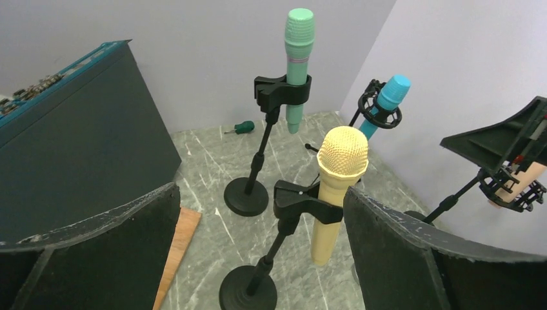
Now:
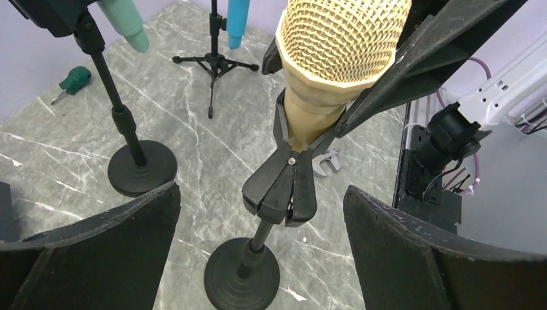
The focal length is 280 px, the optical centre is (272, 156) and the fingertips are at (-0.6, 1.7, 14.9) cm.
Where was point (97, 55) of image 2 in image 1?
[269, 125]
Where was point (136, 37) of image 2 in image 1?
[293, 125]
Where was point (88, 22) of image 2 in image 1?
[277, 110]
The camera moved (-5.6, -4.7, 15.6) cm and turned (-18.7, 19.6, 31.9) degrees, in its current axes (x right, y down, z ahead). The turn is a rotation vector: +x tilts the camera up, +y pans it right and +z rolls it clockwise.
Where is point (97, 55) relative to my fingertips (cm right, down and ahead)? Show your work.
In image 1: (269, 125)
Lens distortion: small, but the shift is too small to rely on once the turn is undone
Estimated depth ≈ 28.6 cm
Right of the camera ≈ -18.2 cm
Down from the camera ≈ -10.5 cm
From the fingertips = (right, down, depth) − fingertips = (-18.2, -10.5, 28.6) − (-0.6, 1.7, 14.9) = (-17.6, -12.2, 13.7) cm
Is that point where the fingertips would close? no
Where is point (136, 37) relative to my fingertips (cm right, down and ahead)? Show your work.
In image 1: (293, 125)
Lens distortion: small, but the shift is too small to rely on once the turn is undone
Estimated depth ≈ 31.3 cm
Right of the camera ≈ -15.5 cm
Down from the camera ≈ -13.5 cm
From the fingertips = (right, down, depth) − fingertips = (-15.5, -13.5, 31.3) − (-0.6, 1.7, 14.9) = (-14.9, -15.2, 16.4) cm
Is that point where the fingertips would close? no
